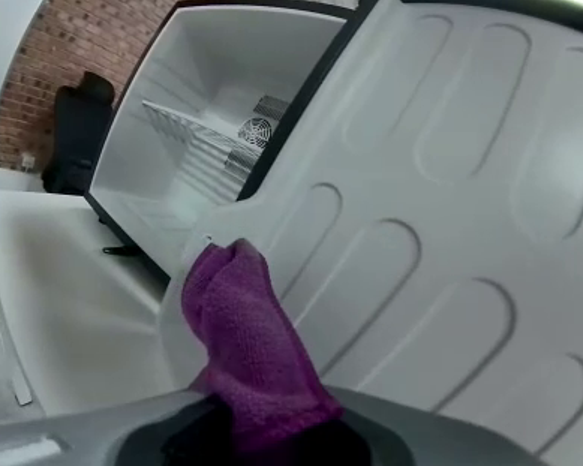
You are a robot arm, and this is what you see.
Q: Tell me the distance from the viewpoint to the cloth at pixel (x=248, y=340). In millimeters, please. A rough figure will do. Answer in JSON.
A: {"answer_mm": 87}
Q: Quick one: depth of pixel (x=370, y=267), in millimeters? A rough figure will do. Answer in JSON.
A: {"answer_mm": 127}
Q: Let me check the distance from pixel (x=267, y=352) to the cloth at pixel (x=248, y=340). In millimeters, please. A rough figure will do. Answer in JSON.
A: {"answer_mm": 10}
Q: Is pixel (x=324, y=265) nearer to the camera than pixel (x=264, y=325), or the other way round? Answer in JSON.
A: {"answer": "pixel (x=264, y=325)"}
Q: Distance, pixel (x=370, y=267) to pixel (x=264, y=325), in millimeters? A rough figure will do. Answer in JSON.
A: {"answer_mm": 71}
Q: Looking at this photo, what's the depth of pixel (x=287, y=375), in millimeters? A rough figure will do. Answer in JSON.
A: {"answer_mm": 80}
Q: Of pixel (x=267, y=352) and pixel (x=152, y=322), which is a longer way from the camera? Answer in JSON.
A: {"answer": "pixel (x=152, y=322)"}
